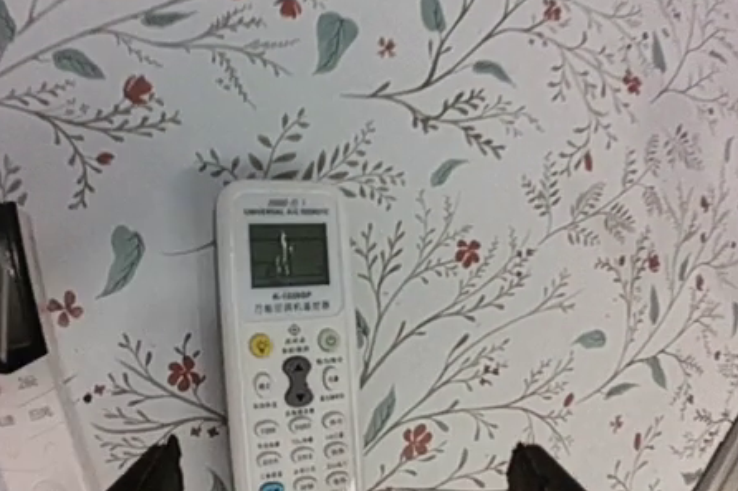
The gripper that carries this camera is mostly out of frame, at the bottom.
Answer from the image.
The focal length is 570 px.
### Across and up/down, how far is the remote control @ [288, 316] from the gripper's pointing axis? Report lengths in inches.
Go 0.8 inches left and 1.4 inches down.

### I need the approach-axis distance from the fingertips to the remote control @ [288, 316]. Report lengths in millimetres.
Approximately 93 millimetres.

